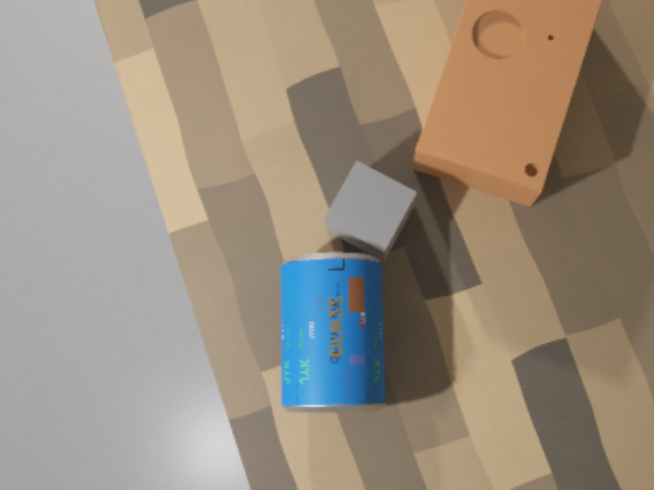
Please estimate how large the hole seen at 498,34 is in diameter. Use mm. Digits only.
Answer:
38
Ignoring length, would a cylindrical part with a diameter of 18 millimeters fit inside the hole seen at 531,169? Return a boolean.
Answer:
False
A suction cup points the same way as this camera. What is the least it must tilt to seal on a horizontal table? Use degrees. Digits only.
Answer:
9
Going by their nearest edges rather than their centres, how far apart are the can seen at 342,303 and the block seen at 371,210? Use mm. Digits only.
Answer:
5
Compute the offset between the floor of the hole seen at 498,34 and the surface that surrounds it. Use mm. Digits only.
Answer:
4
